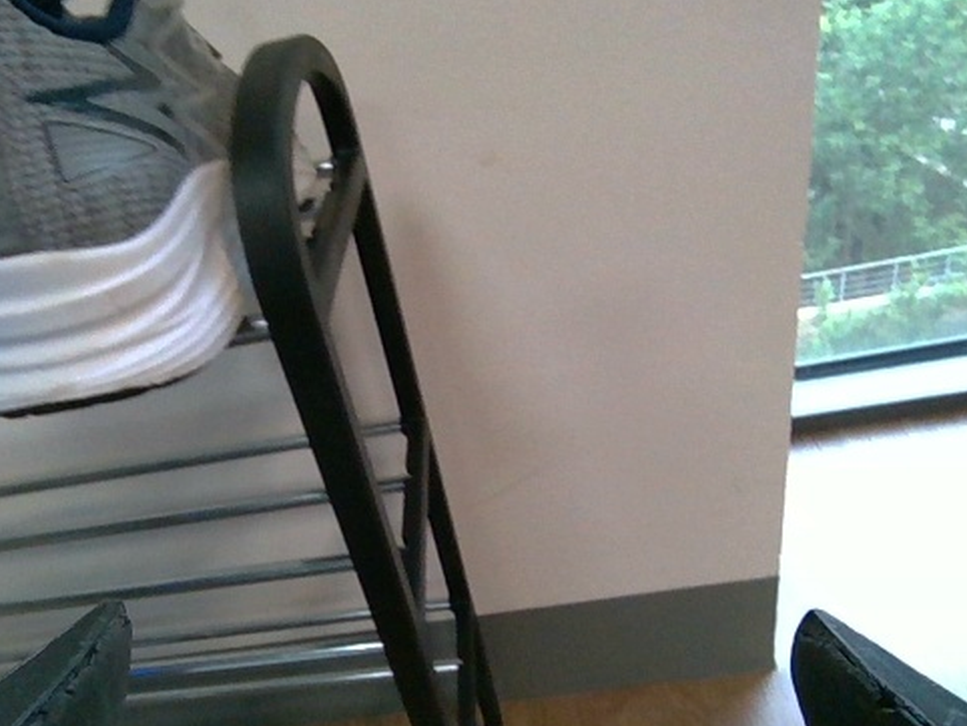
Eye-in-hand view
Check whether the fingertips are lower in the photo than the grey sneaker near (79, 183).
Yes.
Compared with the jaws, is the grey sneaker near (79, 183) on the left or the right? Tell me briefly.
Left.
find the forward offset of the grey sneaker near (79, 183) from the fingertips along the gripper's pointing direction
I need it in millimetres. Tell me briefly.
Roughly 156 millimeters ahead of the tips.
